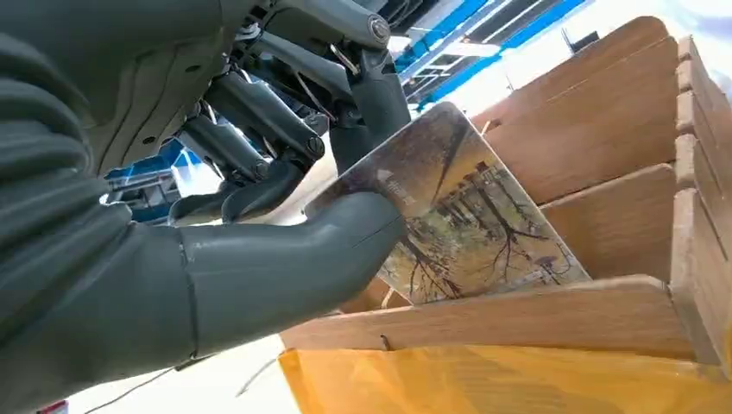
As seen in the photo, which lies farther from the camera: the spot at (603, 293) or the spot at (665, 146)?
The spot at (665, 146) sits farther back.
What depth does the camera see the spot at (615, 304) at?
Looks like 8.5 cm.
How far is the spot at (615, 304) to the spot at (603, 293)?
Around 0.3 cm, point to point.
